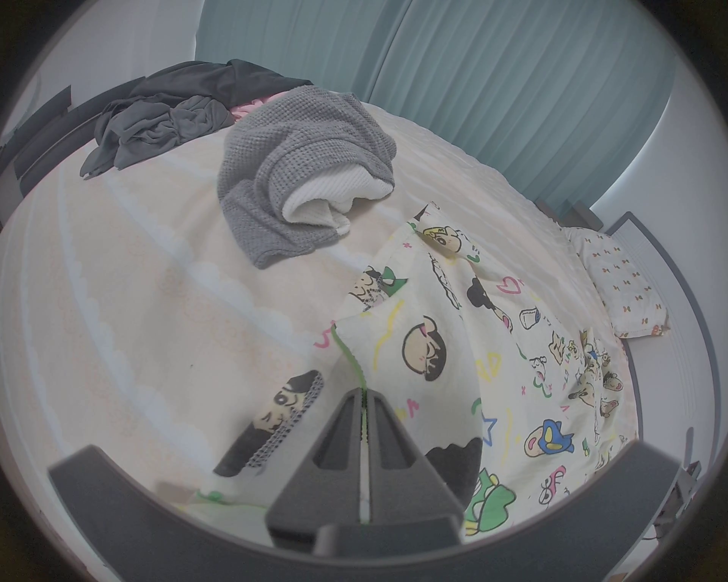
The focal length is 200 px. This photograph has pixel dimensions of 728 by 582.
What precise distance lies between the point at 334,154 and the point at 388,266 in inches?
3.42

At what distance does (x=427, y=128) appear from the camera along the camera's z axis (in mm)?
956

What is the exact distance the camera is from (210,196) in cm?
13.5

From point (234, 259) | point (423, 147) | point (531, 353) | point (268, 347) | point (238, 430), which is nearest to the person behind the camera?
point (238, 430)

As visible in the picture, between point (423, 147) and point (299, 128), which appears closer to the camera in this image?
point (299, 128)

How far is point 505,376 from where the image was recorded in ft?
0.385

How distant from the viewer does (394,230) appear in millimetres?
177

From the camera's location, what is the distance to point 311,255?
13.8 centimetres

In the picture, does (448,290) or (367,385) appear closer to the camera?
(367,385)

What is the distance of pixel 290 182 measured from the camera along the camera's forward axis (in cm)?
10.2

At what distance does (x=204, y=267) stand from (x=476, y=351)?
19.0cm

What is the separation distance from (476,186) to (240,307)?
1.694ft

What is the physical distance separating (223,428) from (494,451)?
0.154m

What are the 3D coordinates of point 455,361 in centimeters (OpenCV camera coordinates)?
(5.7, 4.4, 11.0)

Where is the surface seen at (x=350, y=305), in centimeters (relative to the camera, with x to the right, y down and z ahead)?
(-0.8, 0.9, 11.8)

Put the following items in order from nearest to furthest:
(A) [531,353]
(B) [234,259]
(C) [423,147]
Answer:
(B) [234,259], (A) [531,353], (C) [423,147]

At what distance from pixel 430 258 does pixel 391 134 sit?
458 mm

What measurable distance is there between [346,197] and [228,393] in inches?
5.51

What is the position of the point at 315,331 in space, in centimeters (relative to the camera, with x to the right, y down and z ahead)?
(-2.6, 2.3, 10.5)

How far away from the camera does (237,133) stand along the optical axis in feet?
0.329

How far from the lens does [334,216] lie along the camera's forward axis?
0.474 ft

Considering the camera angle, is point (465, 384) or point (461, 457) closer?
point (461, 457)

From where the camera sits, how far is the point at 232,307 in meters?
0.099
